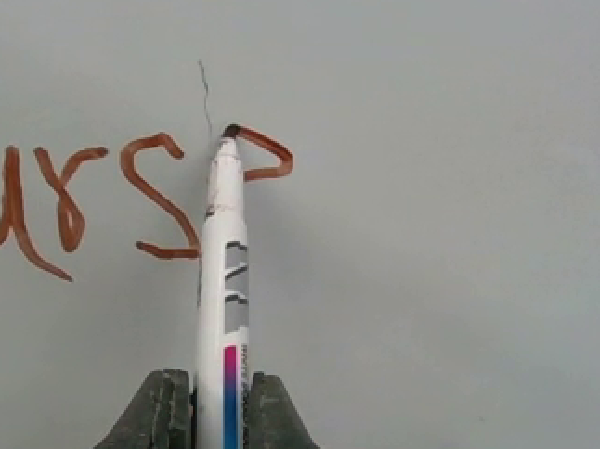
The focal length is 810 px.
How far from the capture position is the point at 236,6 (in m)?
0.19

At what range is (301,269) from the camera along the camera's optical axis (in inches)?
8.68

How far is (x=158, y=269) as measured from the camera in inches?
8.47

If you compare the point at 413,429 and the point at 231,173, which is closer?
the point at 231,173

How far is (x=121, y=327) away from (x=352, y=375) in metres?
0.07

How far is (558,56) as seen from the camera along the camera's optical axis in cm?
20.1

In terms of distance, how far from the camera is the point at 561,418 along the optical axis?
0.845 feet

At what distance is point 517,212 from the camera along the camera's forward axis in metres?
0.22

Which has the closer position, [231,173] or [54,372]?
[231,173]

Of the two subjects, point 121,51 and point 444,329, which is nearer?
point 121,51

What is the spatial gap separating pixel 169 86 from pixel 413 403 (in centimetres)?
12.3

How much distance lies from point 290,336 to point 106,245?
5.9cm

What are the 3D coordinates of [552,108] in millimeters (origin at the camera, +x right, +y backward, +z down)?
(62, -207, -28)

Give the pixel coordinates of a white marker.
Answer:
(225,256)

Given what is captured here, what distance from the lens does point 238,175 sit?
7.35 inches

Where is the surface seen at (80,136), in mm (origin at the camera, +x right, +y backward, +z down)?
(-54, -195, -21)

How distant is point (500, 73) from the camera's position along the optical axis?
20.1 cm

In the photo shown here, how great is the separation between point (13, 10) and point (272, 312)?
103 millimetres
